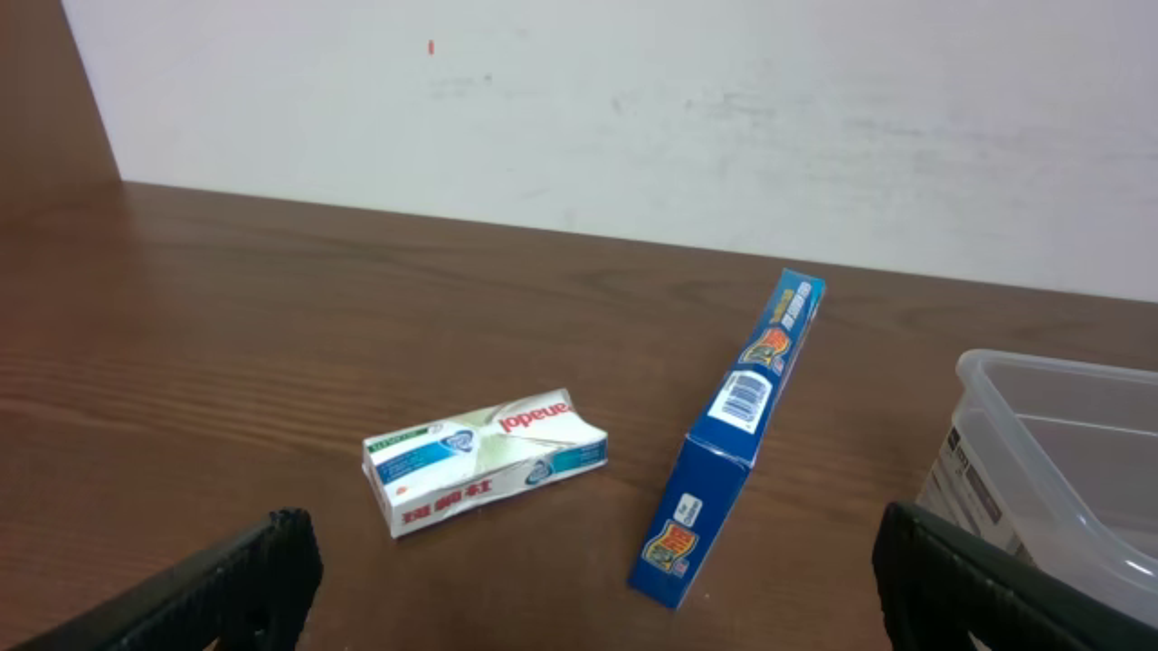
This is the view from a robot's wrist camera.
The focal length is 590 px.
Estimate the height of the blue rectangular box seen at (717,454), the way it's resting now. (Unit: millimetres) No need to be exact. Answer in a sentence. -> As it sits, the blue rectangular box seen at (717,454) is 105 mm tall.
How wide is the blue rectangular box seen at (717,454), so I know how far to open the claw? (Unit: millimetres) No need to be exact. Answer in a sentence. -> Side to side, the width of the blue rectangular box seen at (717,454) is about 24 mm.
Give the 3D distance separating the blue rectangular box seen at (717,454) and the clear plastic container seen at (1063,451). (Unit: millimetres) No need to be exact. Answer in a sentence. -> The actual distance between the blue rectangular box seen at (717,454) and the clear plastic container seen at (1063,451) is close to 225 mm.
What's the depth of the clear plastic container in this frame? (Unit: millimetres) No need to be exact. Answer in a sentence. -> Looking through the camera, the clear plastic container is about 304 mm away.
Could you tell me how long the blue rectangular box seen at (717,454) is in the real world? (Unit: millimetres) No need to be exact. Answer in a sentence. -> The length of the blue rectangular box seen at (717,454) is about 182 mm.
